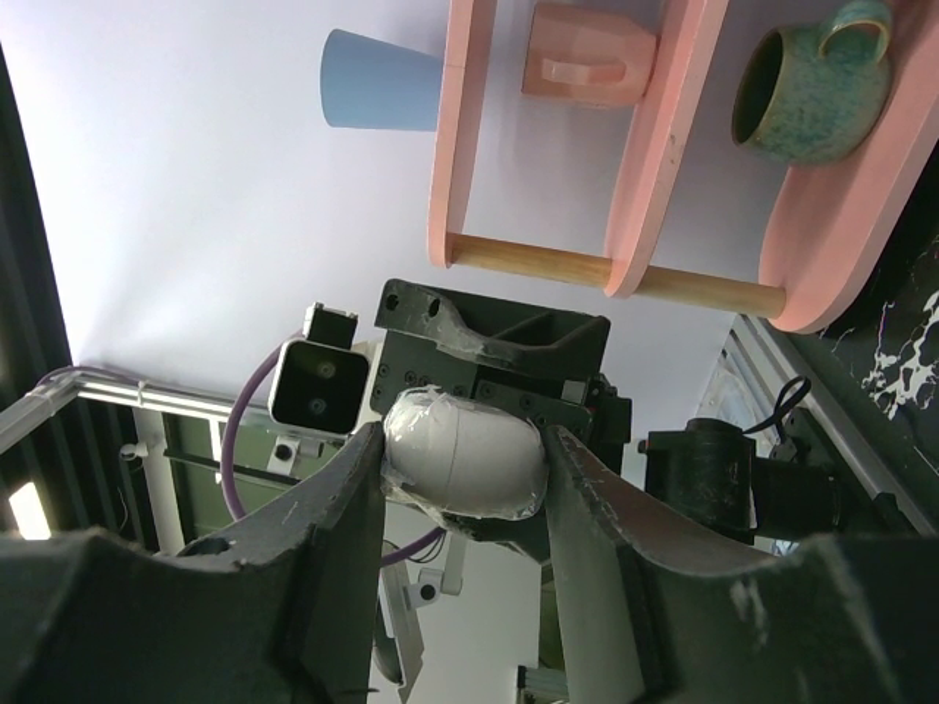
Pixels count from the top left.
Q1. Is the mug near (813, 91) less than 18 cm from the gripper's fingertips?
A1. No.

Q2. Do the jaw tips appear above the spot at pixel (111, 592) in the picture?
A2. Yes.

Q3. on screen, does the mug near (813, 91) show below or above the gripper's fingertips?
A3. Above.

